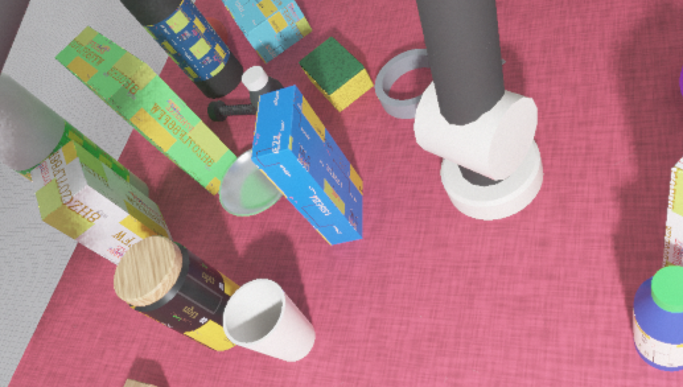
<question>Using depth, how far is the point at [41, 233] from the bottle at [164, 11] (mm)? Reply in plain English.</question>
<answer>Straight line: 1596 millimeters.</answer>
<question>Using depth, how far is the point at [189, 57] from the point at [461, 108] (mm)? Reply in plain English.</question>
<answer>Straight line: 492 millimeters.</answer>
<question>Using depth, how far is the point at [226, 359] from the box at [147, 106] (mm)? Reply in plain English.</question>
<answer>Straight line: 306 millimeters.</answer>
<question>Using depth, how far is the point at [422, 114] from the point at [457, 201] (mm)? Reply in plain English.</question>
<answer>Straight line: 107 millimeters.</answer>
